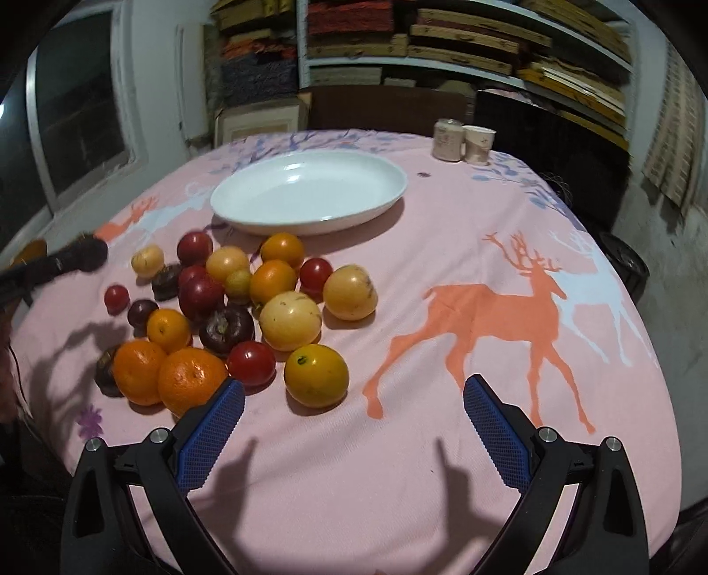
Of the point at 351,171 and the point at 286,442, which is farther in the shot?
the point at 351,171

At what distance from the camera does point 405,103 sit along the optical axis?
1101 millimetres

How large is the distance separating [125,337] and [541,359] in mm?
356

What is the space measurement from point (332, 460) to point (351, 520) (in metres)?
0.036

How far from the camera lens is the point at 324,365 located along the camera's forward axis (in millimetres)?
141

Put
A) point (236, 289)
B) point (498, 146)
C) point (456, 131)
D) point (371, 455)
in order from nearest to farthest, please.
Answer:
1. point (371, 455)
2. point (236, 289)
3. point (456, 131)
4. point (498, 146)

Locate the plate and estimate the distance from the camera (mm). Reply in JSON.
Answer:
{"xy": [310, 226], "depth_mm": 244}

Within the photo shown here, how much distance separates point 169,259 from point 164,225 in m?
0.105

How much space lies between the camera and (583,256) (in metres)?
0.262

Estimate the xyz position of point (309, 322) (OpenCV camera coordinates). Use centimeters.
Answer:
(-3.0, 1.3, 17.4)

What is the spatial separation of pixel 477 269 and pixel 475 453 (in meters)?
0.166

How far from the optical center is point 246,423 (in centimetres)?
14.2

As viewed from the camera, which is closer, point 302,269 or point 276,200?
point 302,269

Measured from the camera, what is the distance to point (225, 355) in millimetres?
173

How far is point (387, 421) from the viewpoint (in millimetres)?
146

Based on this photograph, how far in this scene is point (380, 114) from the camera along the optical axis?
116.6cm

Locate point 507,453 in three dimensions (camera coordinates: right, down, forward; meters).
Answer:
(0.047, 0.048, 0.066)

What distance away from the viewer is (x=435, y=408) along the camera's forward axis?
0.497ft
